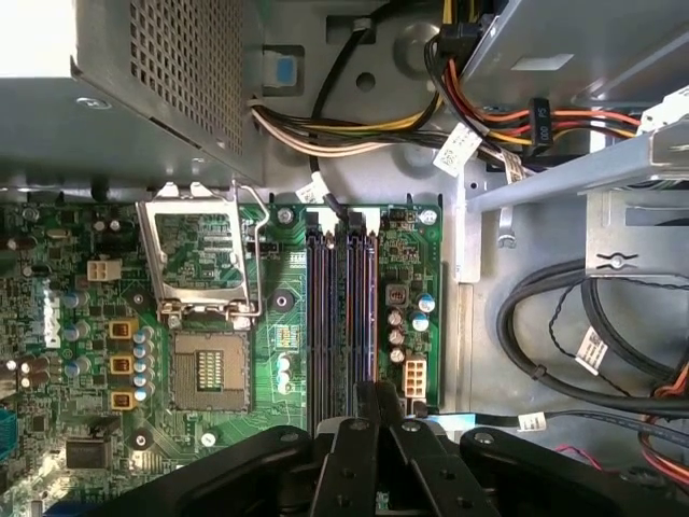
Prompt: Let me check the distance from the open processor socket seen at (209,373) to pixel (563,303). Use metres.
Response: 0.191

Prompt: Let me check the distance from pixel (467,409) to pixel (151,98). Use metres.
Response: 0.212

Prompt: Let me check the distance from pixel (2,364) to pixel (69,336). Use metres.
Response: 0.044

